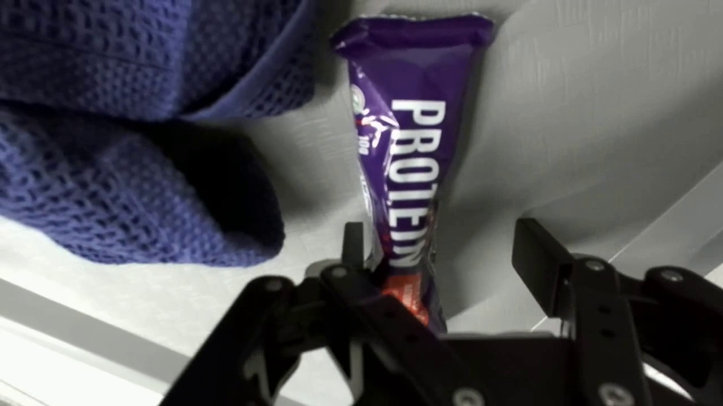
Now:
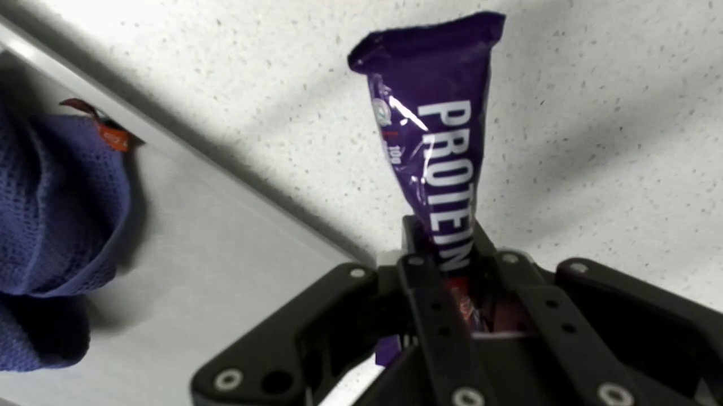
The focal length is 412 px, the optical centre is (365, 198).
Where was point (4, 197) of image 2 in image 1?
out of view
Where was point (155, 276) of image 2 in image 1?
hidden
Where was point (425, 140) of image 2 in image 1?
moved
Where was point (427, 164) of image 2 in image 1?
moved
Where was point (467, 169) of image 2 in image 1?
moved
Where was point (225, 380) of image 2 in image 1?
on the gripper
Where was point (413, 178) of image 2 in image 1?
moved
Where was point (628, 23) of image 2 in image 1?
out of view
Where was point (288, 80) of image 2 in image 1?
out of view
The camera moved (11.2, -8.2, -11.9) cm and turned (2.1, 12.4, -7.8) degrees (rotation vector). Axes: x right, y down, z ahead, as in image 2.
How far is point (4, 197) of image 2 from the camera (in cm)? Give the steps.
In image 1: out of view, so can't triangulate
Depth ~ 20.2 cm
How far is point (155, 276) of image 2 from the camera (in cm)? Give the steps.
In image 1: hidden, so can't triangulate
Depth ~ 26.7 cm
